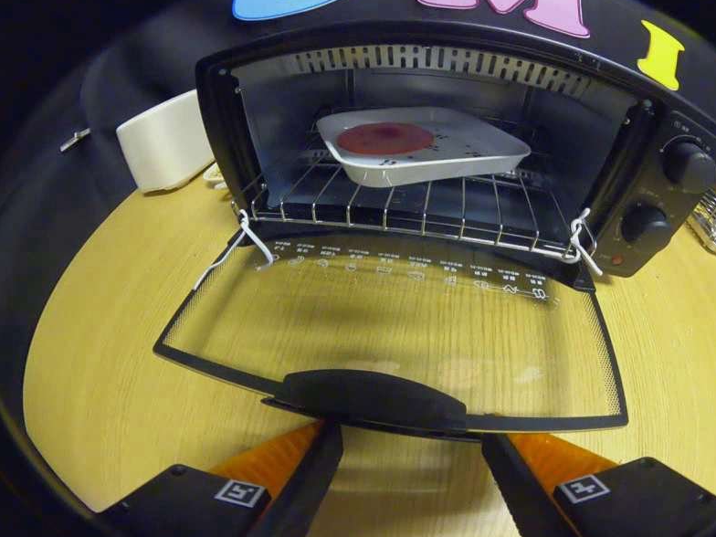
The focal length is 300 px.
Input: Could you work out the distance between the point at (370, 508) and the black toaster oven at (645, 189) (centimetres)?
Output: 25.3 centimetres.
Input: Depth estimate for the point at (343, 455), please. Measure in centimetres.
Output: 12.5 centimetres.
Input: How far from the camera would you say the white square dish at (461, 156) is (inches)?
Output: 7.4 inches.
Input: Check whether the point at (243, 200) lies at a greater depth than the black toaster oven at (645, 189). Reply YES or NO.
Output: YES.
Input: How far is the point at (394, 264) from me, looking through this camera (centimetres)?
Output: 21.8 centimetres.
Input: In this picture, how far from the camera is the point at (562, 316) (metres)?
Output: 0.169 metres.
